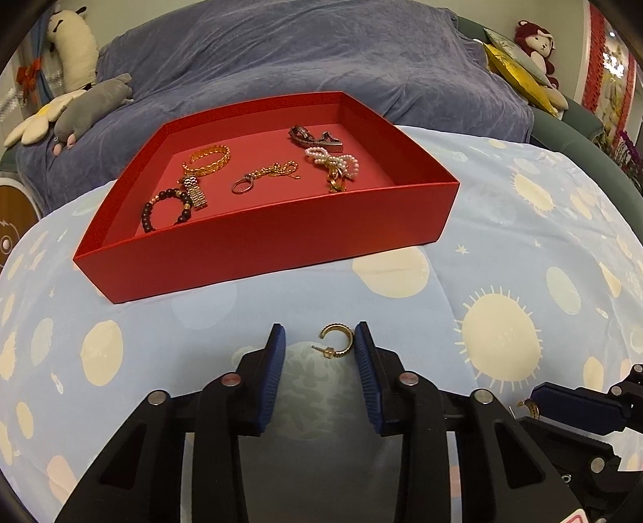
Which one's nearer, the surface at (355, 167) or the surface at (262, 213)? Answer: The surface at (262, 213).
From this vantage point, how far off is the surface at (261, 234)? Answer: The surface at (261, 234) sits about 12.6 cm away.
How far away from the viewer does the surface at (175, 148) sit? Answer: Maybe 27.6 cm.
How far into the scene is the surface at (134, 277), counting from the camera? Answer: About 12.3 cm from the camera.
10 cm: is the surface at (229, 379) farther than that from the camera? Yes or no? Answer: No
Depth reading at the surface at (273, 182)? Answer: Maybe 21.8 cm.
